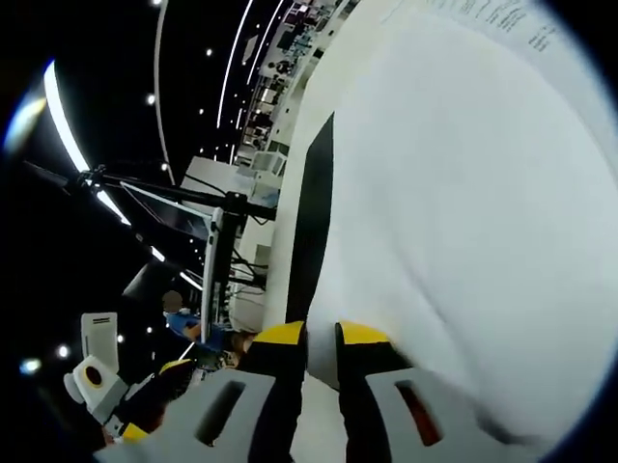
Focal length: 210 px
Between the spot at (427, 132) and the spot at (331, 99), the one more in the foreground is the spot at (427, 132).
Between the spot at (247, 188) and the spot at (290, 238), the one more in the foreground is the spot at (290, 238).
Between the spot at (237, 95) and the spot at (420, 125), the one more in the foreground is the spot at (420, 125).
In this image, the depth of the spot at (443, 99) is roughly 0.072m.
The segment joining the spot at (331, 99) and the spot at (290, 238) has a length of 0.245m.
